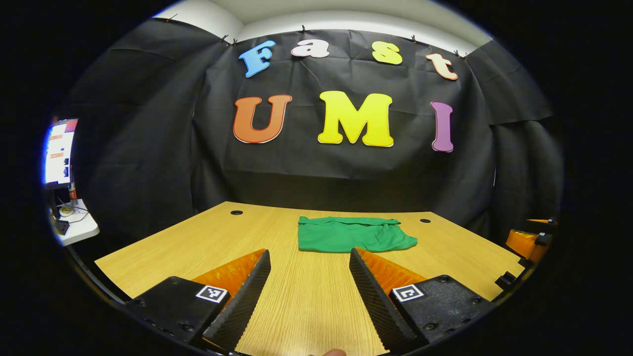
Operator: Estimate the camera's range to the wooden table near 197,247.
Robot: 28.8 cm
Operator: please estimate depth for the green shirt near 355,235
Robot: 45.7 cm
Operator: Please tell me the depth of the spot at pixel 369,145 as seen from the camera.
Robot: 70.0 cm
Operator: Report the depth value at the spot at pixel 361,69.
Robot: 65.7 cm
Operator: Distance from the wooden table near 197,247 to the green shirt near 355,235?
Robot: 46.0 cm
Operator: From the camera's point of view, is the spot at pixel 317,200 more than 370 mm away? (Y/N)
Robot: Y
